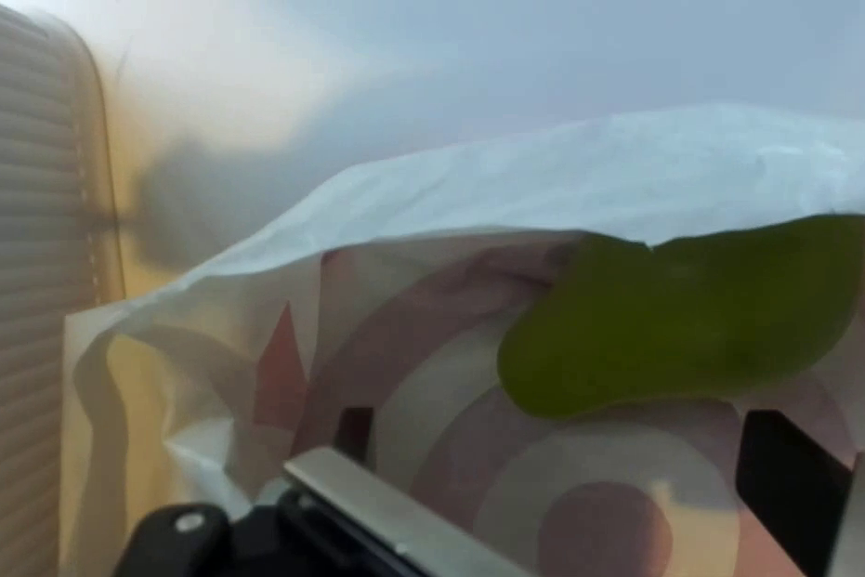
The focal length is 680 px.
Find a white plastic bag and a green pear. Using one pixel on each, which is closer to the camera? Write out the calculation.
White plastic bag: pixel (351, 311), depth ~ 21.7 cm
Green pear: pixel (694, 318), depth ~ 16.2 cm
Compare the depths: 16.2 < 21.7
Closer: green pear
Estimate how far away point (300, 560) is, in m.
0.109
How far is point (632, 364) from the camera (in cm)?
17.4
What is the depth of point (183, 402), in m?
0.151
